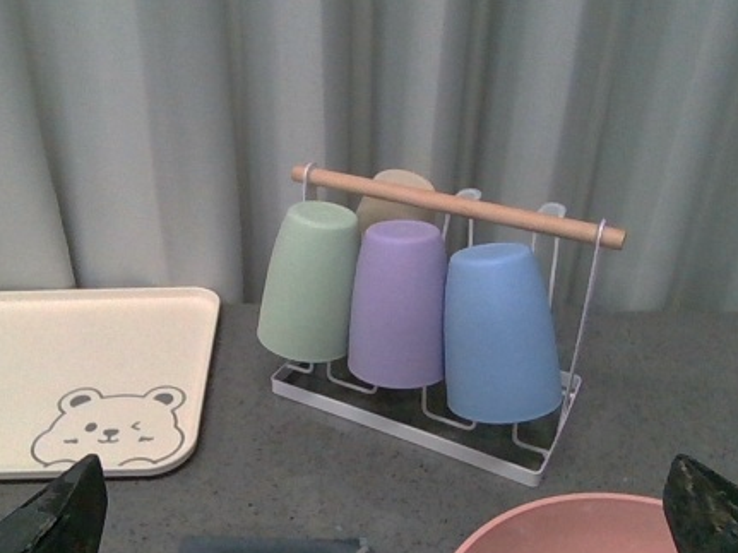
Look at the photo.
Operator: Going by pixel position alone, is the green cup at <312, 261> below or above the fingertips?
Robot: above
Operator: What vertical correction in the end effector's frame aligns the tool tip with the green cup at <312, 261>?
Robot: down 139 millimetres
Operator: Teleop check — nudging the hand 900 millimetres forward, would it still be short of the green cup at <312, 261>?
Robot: no
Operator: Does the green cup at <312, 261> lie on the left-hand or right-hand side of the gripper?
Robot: left
